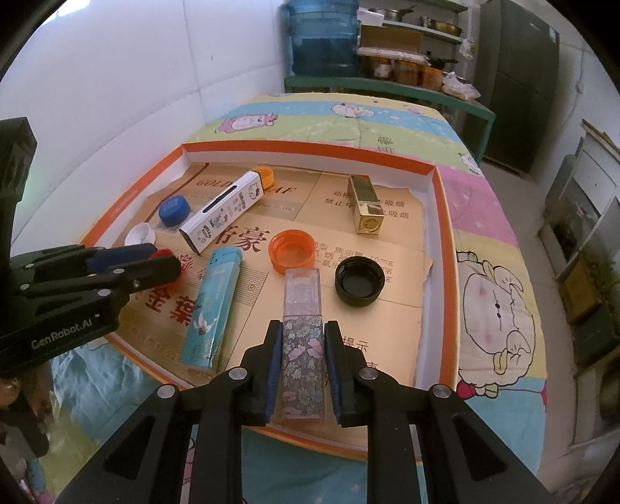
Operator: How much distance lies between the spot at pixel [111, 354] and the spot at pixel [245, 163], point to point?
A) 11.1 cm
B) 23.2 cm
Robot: B
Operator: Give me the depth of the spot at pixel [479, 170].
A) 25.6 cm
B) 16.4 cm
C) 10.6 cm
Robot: A
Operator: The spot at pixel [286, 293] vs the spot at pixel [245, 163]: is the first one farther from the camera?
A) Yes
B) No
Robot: B
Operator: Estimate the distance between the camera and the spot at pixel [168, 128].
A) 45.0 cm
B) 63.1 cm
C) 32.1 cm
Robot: C
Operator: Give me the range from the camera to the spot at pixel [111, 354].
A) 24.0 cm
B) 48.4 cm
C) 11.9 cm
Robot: C
